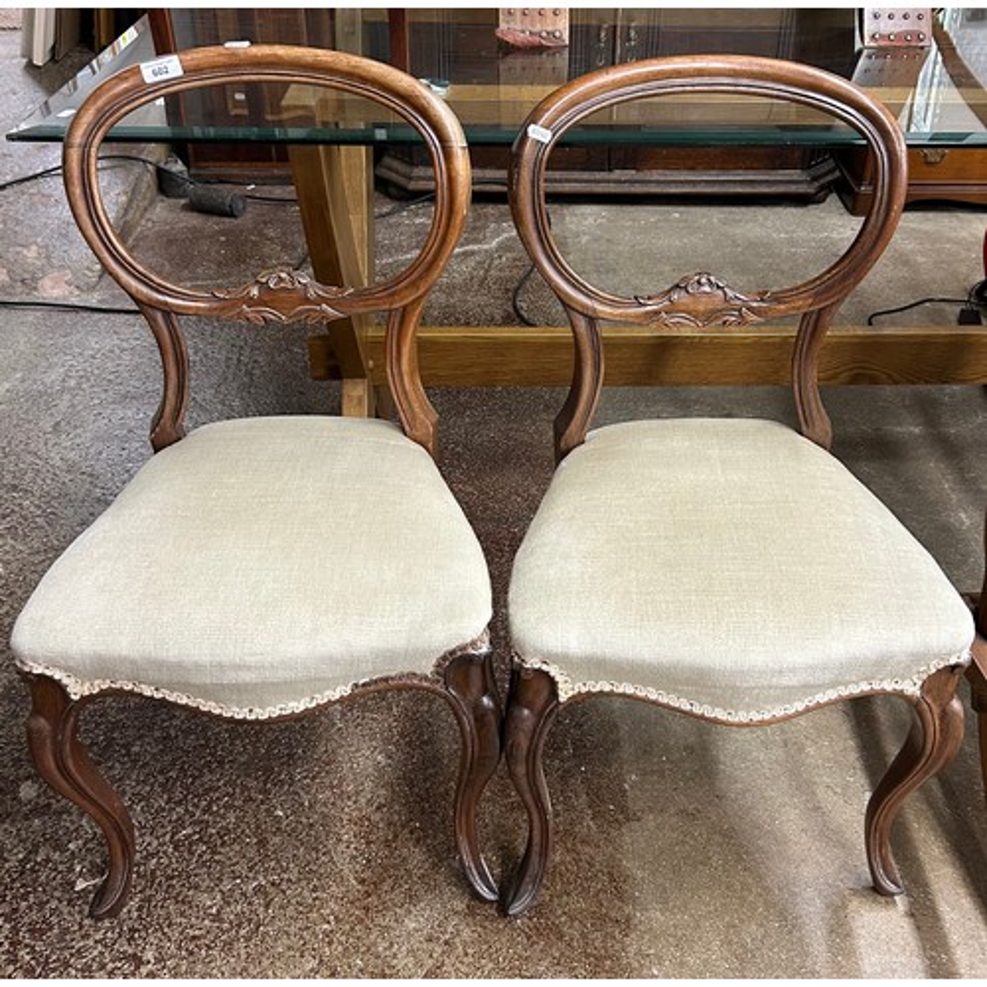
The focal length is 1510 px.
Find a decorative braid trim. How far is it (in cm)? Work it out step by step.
Position in the image: (259, 713)
Endpoints: (22, 670), (488, 650)
Apparent size = √((488 - 22)² + (670 - 650)²) = 466 px
Physical size ≈ 43.4 cm
Distance = focal length · physical size / apparent size = 1510 · 43.4 / 466 = 140.6 cm
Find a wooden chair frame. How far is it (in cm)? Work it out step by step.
Position in the image: (275, 306)
Endpoints: (115, 911), (281, 46)
Apparent size = √((281 - 115)² + (911 - 46)²) = 881 px
Physical size ≈ 88.2 cm
Distance = focal length · physical size / apparent size = 1510 · 88.2 / 881 = 151.2 cm
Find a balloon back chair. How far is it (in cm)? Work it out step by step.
Position in the image: (267, 502)
Endpoints: (113, 911), (303, 52)
Apparent size = √((303 - 113)² + (911 - 52)²) = 880 px
Physical size ≈ 84.2 cm
Distance = focal length · physical size / apparent size = 1510 · 84.2 / 880 = 144.5 cm
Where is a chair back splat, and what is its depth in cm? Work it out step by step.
Position in the image: (703, 289)
Endpoints: (545, 277), (905, 151)
Apparent size = √((905 - 545)² + (277 - 151)²) = 381 px
Physical size ≈ 38.2 cm
Distance = focal length · physical size / apparent size = 1510 · 38.2 / 381 = 151.4 cm
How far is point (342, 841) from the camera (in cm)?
167.7
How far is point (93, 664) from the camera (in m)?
1.39
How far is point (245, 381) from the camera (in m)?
2.50
